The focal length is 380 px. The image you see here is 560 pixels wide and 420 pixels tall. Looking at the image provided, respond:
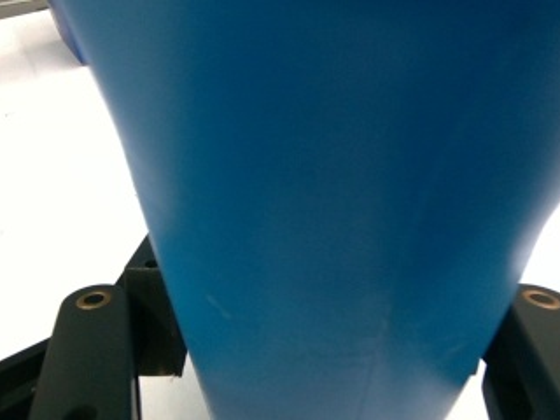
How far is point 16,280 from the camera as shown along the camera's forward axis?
183 mm

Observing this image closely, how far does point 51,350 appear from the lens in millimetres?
60

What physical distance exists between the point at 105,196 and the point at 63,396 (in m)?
0.20

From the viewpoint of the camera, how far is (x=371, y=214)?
0.04 metres

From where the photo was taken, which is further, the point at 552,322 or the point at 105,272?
the point at 105,272

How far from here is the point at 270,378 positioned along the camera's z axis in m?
0.07

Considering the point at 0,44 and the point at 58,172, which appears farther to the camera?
the point at 0,44

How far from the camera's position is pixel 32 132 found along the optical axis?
281 mm

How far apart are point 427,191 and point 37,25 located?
0.58 m

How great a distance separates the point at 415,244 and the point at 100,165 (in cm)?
24.7

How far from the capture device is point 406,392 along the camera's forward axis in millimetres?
70

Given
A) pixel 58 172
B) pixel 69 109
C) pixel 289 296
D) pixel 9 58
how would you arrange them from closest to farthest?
pixel 289 296
pixel 58 172
pixel 69 109
pixel 9 58

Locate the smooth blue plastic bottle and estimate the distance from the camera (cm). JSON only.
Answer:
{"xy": [342, 191], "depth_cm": 4.3}

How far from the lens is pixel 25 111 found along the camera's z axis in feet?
1.00

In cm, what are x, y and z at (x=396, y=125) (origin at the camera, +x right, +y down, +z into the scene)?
(1.2, -0.8, 3.9)

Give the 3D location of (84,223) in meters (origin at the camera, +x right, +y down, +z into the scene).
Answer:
(-0.112, 0.008, 0.211)

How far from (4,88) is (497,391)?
42.2cm

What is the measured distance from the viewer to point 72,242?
0.661ft
